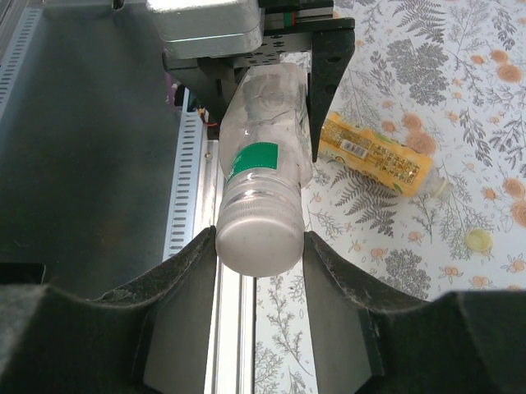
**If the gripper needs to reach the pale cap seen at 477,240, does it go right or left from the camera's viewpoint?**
Right.

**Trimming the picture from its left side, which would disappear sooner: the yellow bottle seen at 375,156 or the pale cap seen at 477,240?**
The yellow bottle.

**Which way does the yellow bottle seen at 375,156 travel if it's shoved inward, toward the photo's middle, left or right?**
Left.

